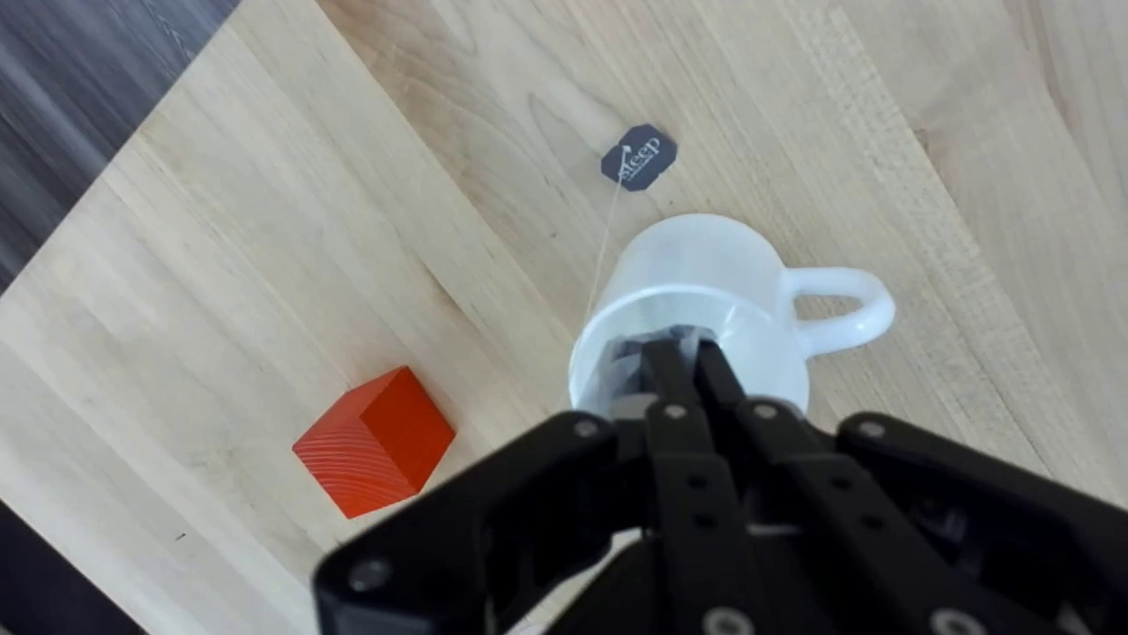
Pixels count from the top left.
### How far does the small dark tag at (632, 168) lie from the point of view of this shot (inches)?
10.9 inches.

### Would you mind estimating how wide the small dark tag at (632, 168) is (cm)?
2.7 centimetres.

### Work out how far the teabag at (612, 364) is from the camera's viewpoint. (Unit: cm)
20.0 centimetres.

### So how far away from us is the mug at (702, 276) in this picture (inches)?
8.0 inches.

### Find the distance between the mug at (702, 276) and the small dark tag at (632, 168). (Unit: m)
0.091 metres.

